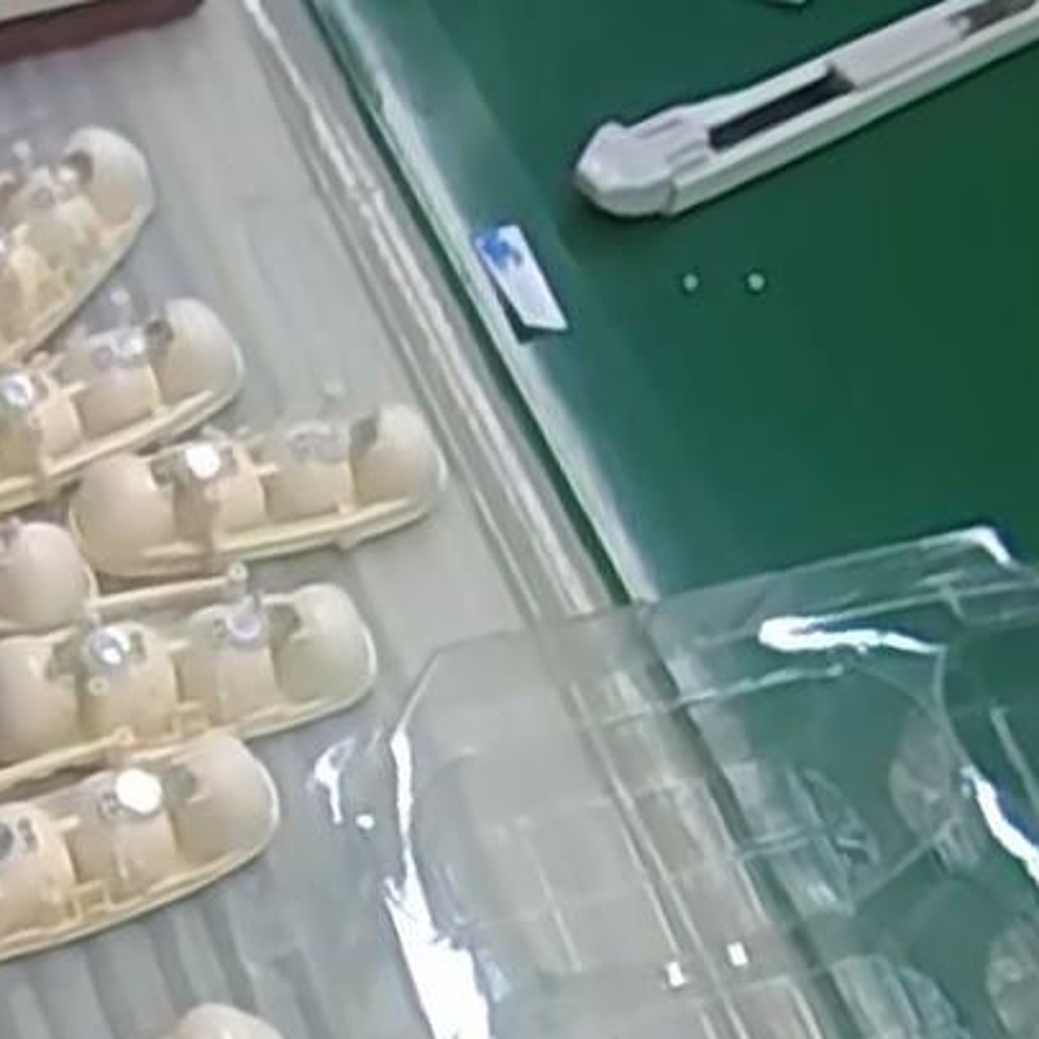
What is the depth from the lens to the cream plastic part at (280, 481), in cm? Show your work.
Edge pixels: (70, 527), (443, 455)
True size parallel to the image plane ≈ 6.4 cm
Size in pixels = √((443 − 70)² + (527 − 455)²) = 380 px
Focal length ≈ 1980 px
Distance = focal length × true size ÷ size in pixels = 1980 × 6.4 ÷ 380 = 33.3 cm
